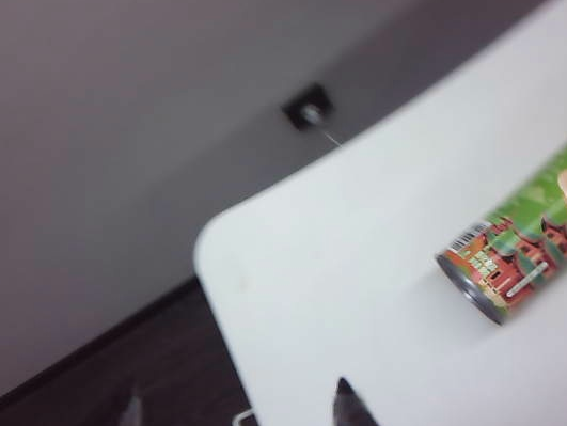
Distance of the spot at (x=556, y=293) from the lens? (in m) 0.382
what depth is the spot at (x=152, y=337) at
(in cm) 135.3
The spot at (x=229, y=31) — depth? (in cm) 76.0
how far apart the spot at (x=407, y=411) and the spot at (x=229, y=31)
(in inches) 23.9
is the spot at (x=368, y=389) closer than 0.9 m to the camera yep
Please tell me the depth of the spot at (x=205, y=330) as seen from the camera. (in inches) 51.0
